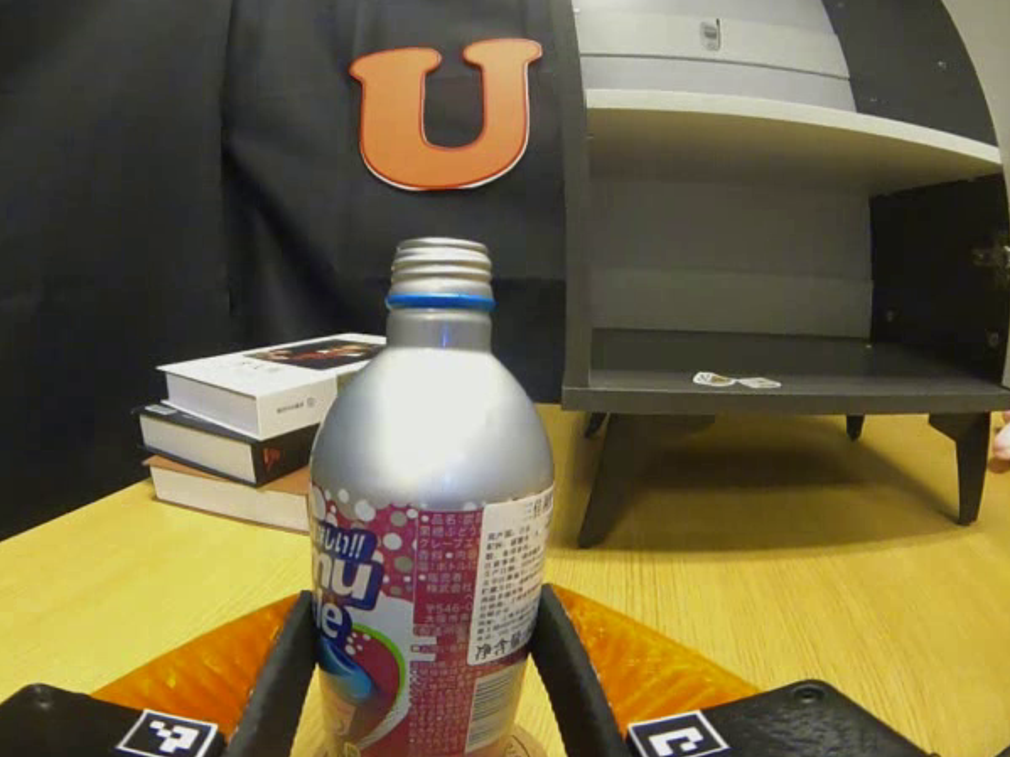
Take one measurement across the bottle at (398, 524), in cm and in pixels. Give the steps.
Physical span ≈ 5.0 cm
Opposite edges: (317, 527), (550, 521)
Span in the image = sqrt((550 - 317)^2 + (527 - 521)^2) = 233 px
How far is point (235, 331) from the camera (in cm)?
92.4
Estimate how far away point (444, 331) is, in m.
0.117
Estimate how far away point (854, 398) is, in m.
0.284
